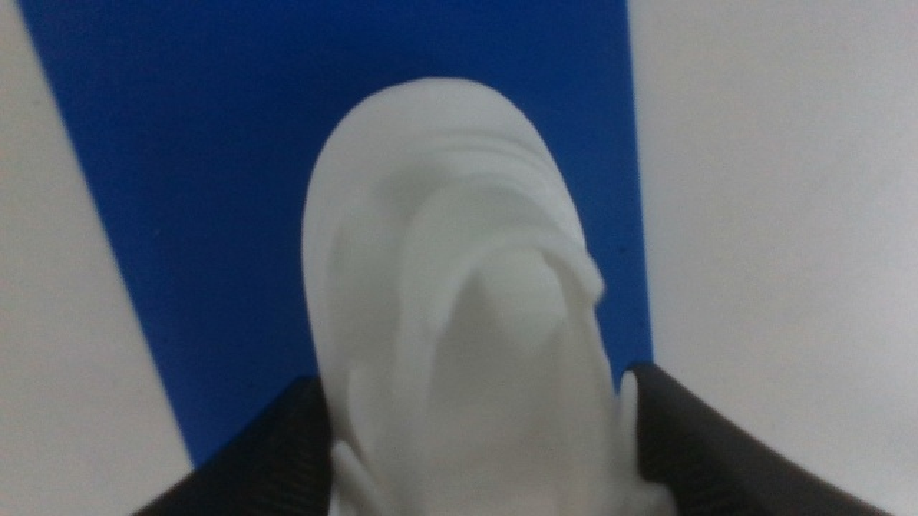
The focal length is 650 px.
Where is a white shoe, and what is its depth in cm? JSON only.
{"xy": [482, 430], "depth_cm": 12.6}
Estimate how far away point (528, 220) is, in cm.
12.8
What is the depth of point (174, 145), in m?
0.130
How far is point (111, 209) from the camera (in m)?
0.134
